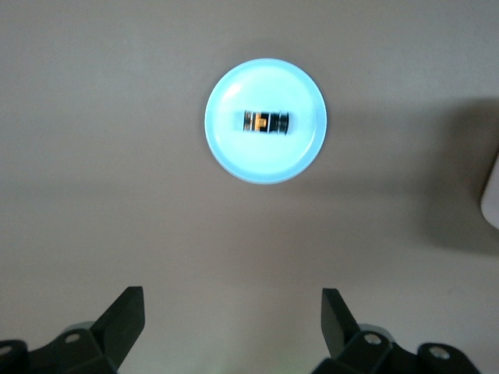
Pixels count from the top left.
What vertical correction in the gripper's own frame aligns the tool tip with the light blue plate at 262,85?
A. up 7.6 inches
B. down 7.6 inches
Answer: A
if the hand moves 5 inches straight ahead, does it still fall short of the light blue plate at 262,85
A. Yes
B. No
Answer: A
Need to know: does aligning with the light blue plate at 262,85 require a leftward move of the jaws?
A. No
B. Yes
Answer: A
